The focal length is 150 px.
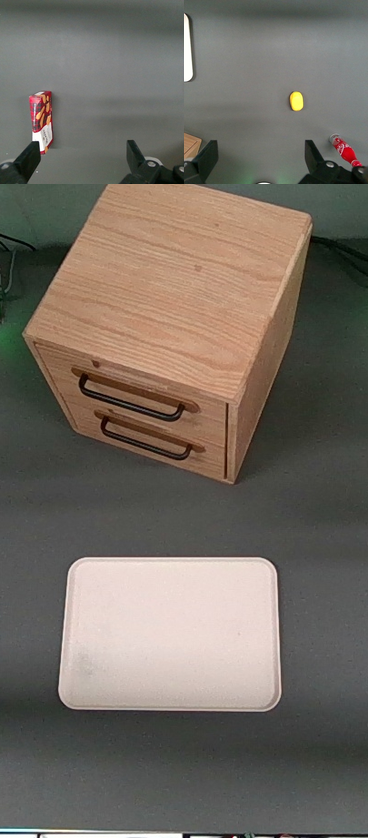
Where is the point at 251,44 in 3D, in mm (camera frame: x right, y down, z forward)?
(-97, -187, 575)

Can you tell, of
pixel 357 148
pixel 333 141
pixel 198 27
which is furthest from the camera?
pixel 357 148

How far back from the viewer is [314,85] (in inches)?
24.41

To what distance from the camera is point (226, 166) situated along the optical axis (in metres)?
0.678

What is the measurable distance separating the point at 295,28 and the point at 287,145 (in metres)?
0.498

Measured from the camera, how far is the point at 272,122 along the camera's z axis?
0.644 meters

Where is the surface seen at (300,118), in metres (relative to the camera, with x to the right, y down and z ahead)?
(0.103, 0.116, 0.647)

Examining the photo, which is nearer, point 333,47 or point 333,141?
point 333,47

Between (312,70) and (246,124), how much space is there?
1.189ft

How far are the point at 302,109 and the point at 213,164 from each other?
53.8 cm

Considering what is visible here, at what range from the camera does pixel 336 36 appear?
1.920 feet

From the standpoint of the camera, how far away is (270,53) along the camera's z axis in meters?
0.585

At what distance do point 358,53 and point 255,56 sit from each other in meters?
0.414

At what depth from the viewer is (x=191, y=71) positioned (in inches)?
22.87

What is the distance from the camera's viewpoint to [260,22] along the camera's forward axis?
0.560m

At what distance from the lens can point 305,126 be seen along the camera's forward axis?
2.151 ft

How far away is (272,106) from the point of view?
0.630 m

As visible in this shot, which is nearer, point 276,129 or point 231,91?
point 231,91

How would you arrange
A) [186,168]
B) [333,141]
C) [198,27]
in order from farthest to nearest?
[333,141] > [198,27] > [186,168]

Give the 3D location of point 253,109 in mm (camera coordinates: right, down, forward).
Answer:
(-98, 73, 628)

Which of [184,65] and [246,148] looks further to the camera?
[246,148]

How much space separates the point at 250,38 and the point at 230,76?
0.558 feet

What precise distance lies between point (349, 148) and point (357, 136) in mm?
155
